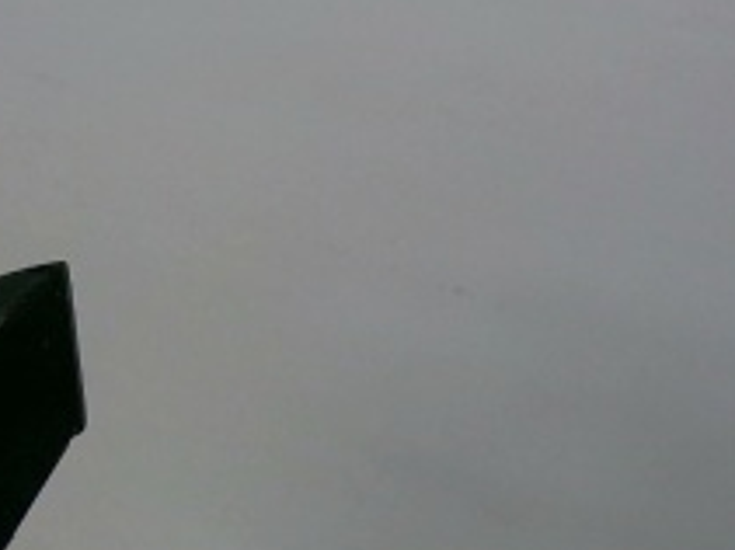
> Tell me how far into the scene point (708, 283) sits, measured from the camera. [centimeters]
It's roughly 22.4 cm from the lens.
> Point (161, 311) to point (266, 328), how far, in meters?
I'd say 0.037 m.
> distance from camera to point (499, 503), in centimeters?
The camera is 18.6 cm from point (499, 503).
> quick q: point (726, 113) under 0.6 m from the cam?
yes
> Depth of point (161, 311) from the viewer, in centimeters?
The camera is 24.4 cm from point (161, 311).
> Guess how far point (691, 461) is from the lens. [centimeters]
18.7 cm or so.
